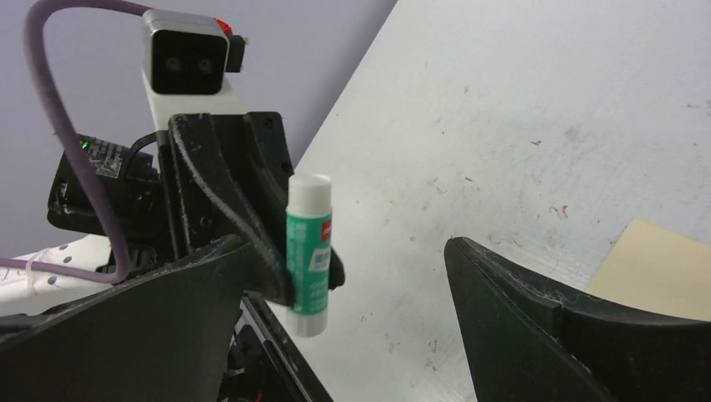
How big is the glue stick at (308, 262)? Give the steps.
Actual size ≈ 7.3 cm
Endpoints: (308, 175), (308, 337)
Apparent size = 337 − 175 = 162 px
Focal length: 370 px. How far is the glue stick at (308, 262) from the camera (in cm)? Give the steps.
Depth = focal length × actual size / apparent size = 370 × 7.3 / 162 = 16.7 cm
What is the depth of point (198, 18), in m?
0.215
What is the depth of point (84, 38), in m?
0.544
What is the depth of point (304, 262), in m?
0.156
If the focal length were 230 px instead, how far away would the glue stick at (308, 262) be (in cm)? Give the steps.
Depth = focal length × actual size / apparent size = 230 × 7.3 / 162 = 10.4 cm
